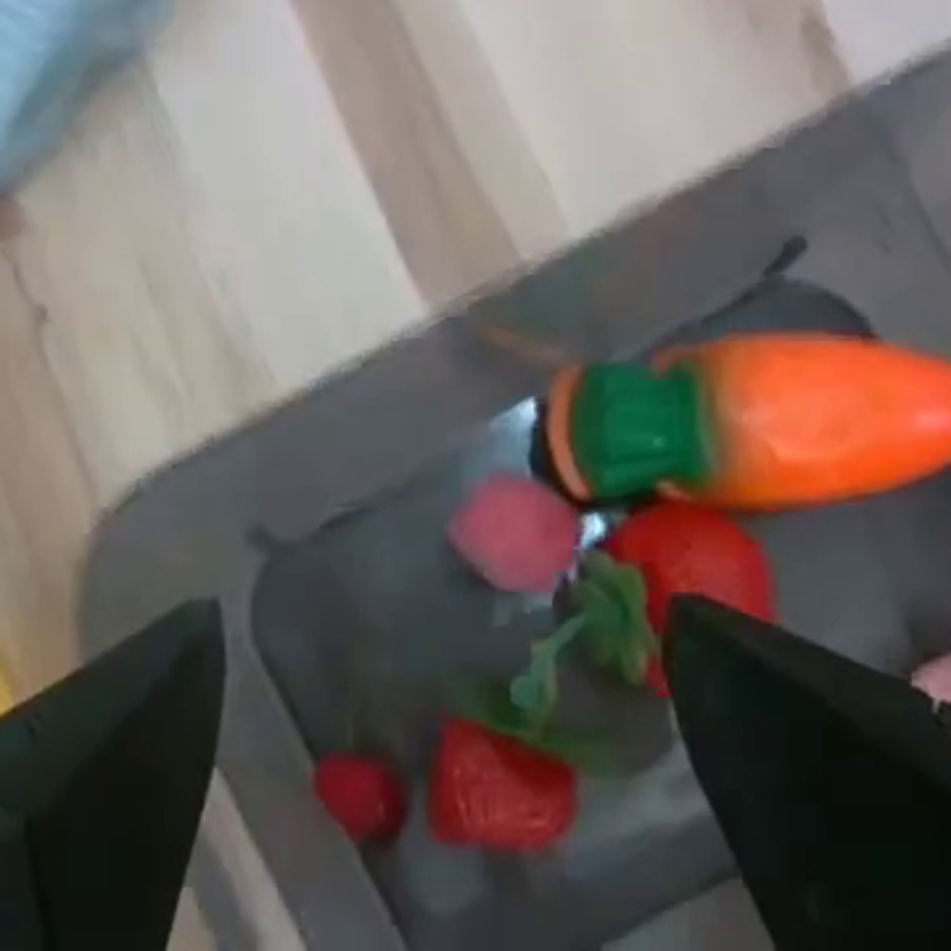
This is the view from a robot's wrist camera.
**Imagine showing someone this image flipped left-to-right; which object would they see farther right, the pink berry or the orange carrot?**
the pink berry

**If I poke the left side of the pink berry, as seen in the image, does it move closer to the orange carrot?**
yes

